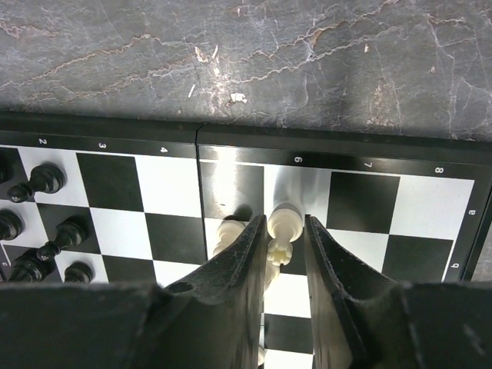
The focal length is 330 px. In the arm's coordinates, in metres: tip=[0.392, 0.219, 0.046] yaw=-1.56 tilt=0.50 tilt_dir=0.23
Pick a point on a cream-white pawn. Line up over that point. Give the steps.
Cream-white pawn: at (284, 224)
Where the gripper would land: (286, 216)
Gap right in the image ≈ 0.000 m
Gap up in the image ≈ -0.003 m
Image right, in the arm's axes = (cos(yaw), sin(yaw)) = (cos(-1.56), sin(-1.56)) = (0.011, -1.000)
Image up, in the arm's axes = (-sin(yaw), cos(yaw)) = (1.000, 0.011)
Move = gap right × image right + gap up × image up = 0.000 × (0.011, -1.000) + (-0.003) × (1.000, 0.011) = (-0.003, 0.000) m
Target = tip + move = (0.392, 0.219) + (-0.003, 0.000) = (0.389, 0.219) m
Distance to move = √((-0.003)² + 0.000²) = 0.003 m
Lined up before the move (within 0.02 m)? 0.003 < 0.02, so yes
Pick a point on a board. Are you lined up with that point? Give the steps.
Board: at (400, 194)
Where the gripper would land: (286, 216)
Gap right in the image ≈ 0.053 m
Gap up in the image ≈ 0.010 m
Image right, in the arm's axes = (cos(yaw), sin(yaw)) = (cos(-1.56), sin(-1.56)) = (0.011, -1.000)
Image up, in the arm's axes = (-sin(yaw), cos(yaw)) = (1.000, 0.011)
Move = gap right × image right + gap up × image up = 0.053 × (0.011, -1.000) + 0.010 × (1.000, 0.011) = (0.011, -0.053) m
Target = tip + move = (0.392, 0.219) + (0.011, -0.053) = (0.403, 0.166) m
Distance to move = √(0.011² + (-0.053)²) = 0.054 m
Lined up (within 0.02 m)? 0.054 ≥ 0.02, so no
